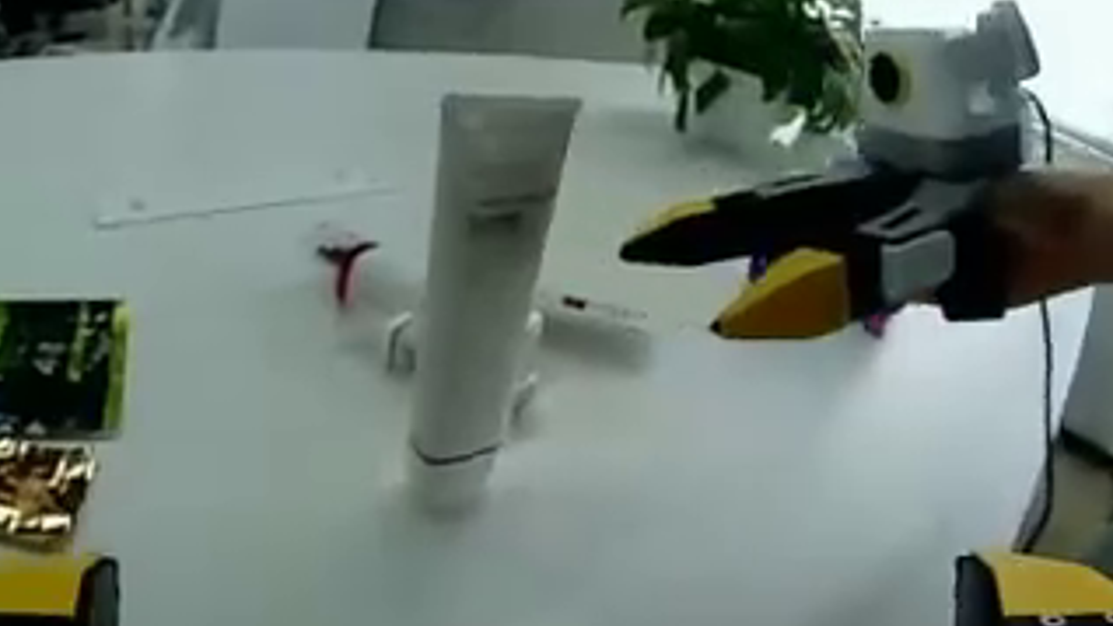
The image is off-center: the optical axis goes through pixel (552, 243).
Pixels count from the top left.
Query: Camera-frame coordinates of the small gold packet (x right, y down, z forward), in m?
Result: (-0.224, 0.113, 0.249)
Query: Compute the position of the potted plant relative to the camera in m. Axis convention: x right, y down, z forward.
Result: (0.310, -0.268, 0.985)
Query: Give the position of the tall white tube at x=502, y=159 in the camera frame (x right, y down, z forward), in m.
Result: (-0.015, -0.025, 0.259)
